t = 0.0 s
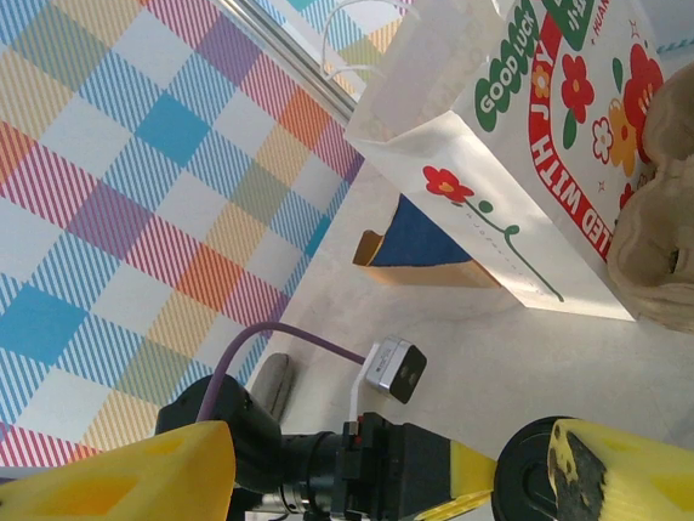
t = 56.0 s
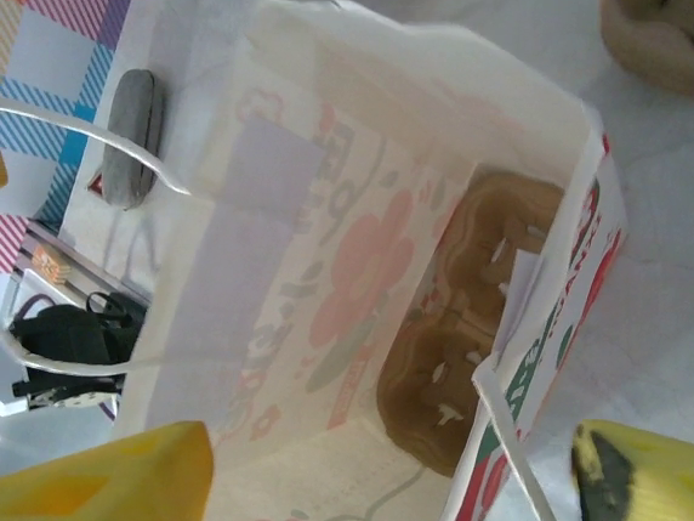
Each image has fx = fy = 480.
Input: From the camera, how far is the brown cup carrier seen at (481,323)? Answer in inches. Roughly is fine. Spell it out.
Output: fourteen inches
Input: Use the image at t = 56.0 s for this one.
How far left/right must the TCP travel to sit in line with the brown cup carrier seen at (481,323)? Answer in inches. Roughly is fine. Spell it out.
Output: right by three inches
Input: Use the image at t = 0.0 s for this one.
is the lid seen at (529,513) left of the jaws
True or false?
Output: false
